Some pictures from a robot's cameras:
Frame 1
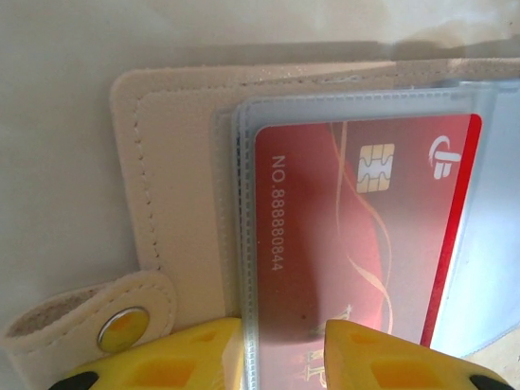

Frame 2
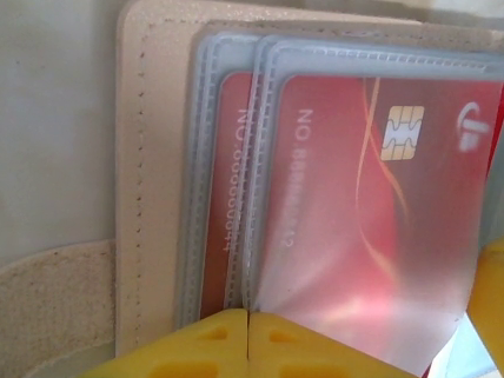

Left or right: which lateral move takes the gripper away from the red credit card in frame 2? left
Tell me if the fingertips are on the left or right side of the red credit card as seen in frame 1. left
